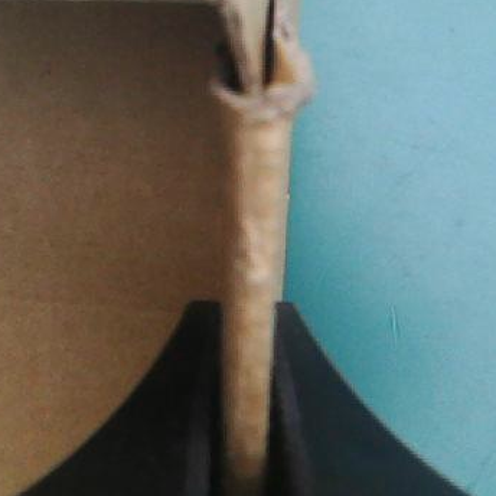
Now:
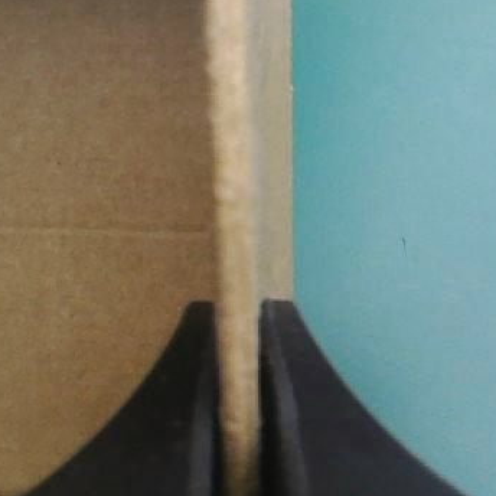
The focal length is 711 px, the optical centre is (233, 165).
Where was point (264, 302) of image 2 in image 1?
moved
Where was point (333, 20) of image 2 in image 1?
out of view
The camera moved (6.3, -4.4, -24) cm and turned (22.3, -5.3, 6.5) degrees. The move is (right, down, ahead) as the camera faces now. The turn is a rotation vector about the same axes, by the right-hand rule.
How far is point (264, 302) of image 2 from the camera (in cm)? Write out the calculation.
In image 1: it moved, so can't triangulate
Depth ~ 11.4 cm
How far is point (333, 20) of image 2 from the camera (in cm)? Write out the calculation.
In image 1: out of view, so can't triangulate
Depth ~ 55.5 cm
